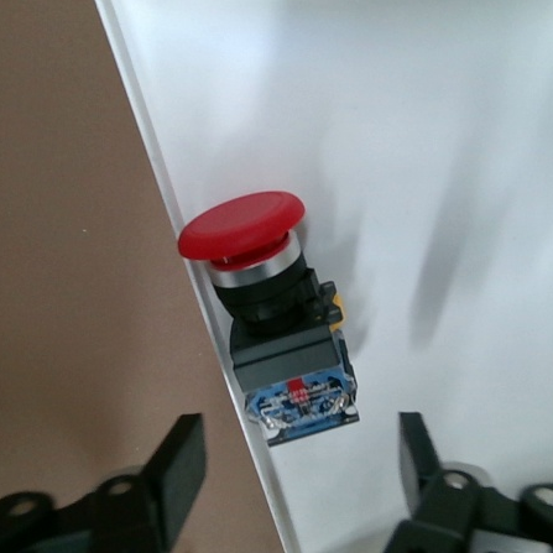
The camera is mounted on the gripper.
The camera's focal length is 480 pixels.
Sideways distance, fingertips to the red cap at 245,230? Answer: 1.5 cm to the left
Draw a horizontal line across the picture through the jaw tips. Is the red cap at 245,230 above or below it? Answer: above
